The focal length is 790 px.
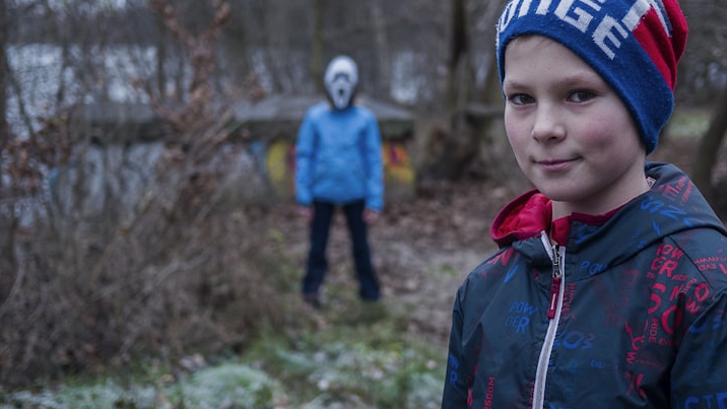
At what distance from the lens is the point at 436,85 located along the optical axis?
22923 millimetres

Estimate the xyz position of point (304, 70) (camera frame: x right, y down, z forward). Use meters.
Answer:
(-1.59, -3.60, 21.14)

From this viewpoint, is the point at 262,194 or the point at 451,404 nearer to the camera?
the point at 451,404

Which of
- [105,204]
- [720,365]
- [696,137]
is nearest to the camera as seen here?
[720,365]

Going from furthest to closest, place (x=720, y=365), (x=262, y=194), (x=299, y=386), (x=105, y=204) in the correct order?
(x=262, y=194) → (x=105, y=204) → (x=299, y=386) → (x=720, y=365)

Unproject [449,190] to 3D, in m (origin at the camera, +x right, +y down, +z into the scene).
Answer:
(1.45, -0.24, 13.21)

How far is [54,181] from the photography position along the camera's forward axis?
5.77 metres

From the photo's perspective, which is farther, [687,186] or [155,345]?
[155,345]

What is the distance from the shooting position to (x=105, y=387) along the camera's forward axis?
192 inches

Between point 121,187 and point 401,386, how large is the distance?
9.89ft

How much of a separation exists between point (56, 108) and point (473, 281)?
4.65 meters

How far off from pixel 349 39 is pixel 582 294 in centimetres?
2017

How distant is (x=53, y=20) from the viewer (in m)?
5.74

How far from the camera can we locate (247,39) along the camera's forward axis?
58.8ft

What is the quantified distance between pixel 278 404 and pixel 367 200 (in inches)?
107

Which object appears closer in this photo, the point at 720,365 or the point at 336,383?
the point at 720,365

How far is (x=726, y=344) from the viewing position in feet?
4.71

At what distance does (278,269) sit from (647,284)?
678cm

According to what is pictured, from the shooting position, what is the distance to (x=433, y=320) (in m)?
7.18

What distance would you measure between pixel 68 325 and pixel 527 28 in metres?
4.40

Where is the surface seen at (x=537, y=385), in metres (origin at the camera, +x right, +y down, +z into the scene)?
(0.37, 0.39, 1.68)

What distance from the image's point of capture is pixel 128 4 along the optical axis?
721 centimetres

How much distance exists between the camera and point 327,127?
23.7 feet
